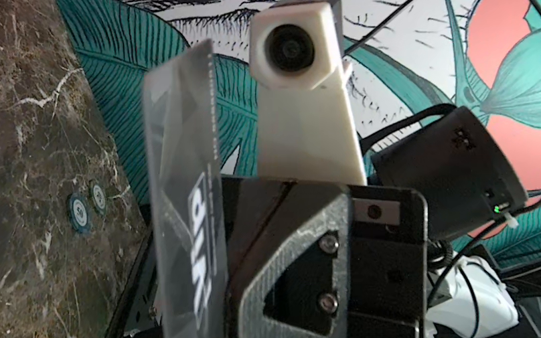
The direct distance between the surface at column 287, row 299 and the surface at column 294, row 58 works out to 9.3 cm.
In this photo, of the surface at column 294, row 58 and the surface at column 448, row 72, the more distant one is the surface at column 448, row 72.
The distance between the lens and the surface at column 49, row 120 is 43.2 cm.
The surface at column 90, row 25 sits 63.2 cm from the camera.
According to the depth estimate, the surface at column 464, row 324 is 42.6 cm from the camera.
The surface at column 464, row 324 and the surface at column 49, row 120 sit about 41.4 cm from each other.
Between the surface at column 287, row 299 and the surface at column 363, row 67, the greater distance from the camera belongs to the surface at column 363, row 67.
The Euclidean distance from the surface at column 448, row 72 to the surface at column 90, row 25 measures 53.2 cm.
